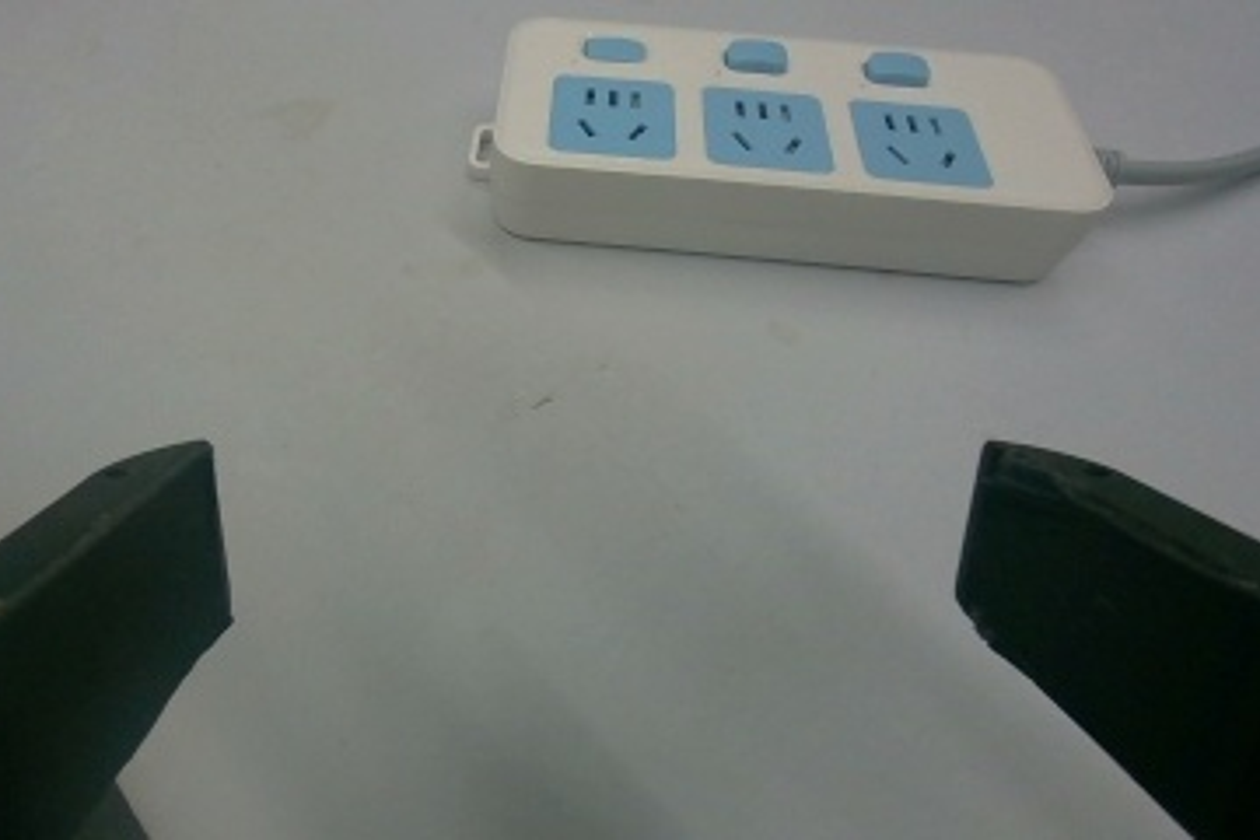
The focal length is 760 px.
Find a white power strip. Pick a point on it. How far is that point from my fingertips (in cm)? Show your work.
Where the fingertips would meet: at (584, 463), depth ~ 11.2 cm
White power strip: at (792, 148), depth ~ 20.3 cm
Forward = object depth - fingertip depth = 20.3 - 11.2 = 9.1 cm
Right of the fingertips ~ 6.3 cm
Down from the fingertips ~ -7.9 cm
Total distance = sqrt(forward**2 + right**2 + down**2) = sqrt(9.1**2 + 6.3**2 + (-7.9)**2) = 13.6 cm
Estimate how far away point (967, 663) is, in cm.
15.9
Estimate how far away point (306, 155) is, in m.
0.239
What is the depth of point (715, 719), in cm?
15.1
